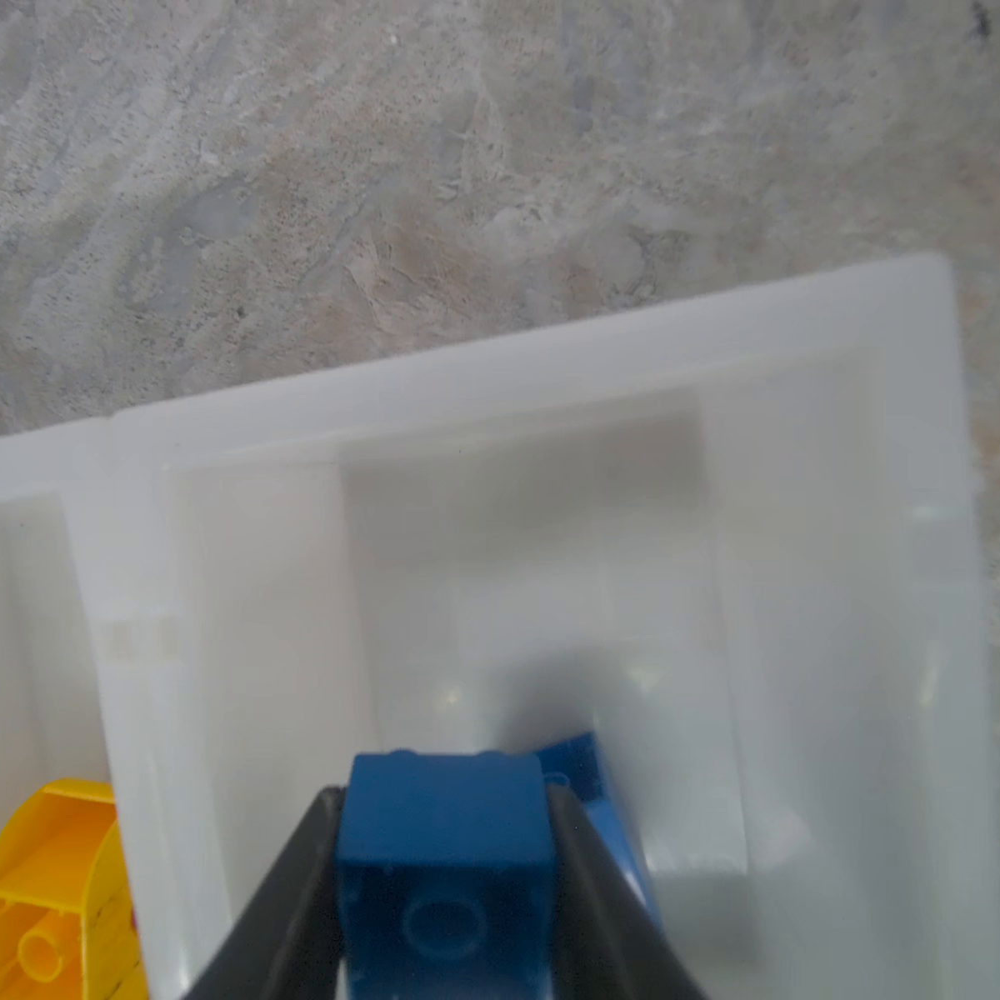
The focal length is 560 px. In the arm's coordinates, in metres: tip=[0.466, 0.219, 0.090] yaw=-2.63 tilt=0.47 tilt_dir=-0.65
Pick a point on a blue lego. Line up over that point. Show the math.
Blue lego: pixel (442, 864)
Going straight down, the gripper lands at: (440, 821)
Gap right in the image ≈ 0.003 m
Gap up in the image ≈ 0.004 m
Image right, in the arm's axes = (cos(yaw), sin(yaw)) = (cos(-2.63), sin(-2.63)) = (-0.872, -0.490)
Image up, in the arm's axes = (-sin(yaw), cos(yaw)) = (0.490, -0.872)
Move = gap right × image right + gap up × image up = 0.003 × (-0.872, -0.490) + 0.004 × (0.490, -0.872) = (-0.001, -0.005) m
Target = tip + move = (0.466, 0.219) + (-0.001, -0.005) = (0.465, 0.214) m
Length of the move = √((-0.001)² + (-0.005)²) = 0.005 m
Lined up already (within 0.02 m)? 0.005 < 0.02, so yes
